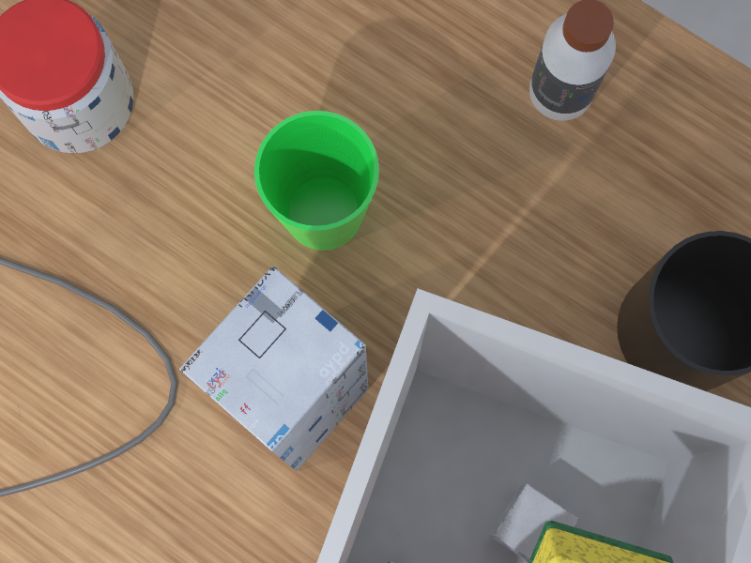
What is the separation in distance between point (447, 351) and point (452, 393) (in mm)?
122

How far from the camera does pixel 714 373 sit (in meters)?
0.735

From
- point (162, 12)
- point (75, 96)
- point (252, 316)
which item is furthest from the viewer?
point (162, 12)

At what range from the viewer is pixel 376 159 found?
76.1 centimetres

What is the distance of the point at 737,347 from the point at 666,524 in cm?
14.6

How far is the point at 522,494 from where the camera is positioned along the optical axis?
2.552 ft

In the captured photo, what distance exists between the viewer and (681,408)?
62.6cm

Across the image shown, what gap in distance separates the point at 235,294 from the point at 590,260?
24.9 centimetres

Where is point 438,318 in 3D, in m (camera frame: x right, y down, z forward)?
(0.032, 0.019, 0.627)

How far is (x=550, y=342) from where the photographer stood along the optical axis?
2.028ft

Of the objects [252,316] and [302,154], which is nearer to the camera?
[252,316]

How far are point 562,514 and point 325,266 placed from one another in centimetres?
23.3

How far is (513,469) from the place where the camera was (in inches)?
32.28

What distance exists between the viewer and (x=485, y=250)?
854 millimetres

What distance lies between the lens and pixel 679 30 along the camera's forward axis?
0.887 meters

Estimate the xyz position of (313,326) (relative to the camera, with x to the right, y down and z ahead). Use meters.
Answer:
(-0.033, 0.023, 0.642)

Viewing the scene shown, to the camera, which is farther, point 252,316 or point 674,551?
point 674,551
